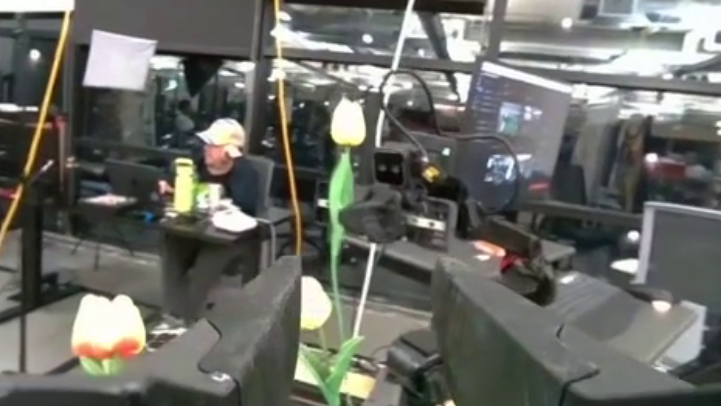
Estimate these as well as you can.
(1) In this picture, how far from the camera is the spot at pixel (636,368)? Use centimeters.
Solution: 6.4 cm
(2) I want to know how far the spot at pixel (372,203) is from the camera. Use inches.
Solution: 21.7 in
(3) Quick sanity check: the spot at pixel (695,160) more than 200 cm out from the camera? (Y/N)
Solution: Y
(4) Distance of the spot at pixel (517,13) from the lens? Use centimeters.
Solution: 332.5 cm
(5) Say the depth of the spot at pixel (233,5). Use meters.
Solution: 3.232 m
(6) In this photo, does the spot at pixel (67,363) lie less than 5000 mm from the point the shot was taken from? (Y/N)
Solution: Y
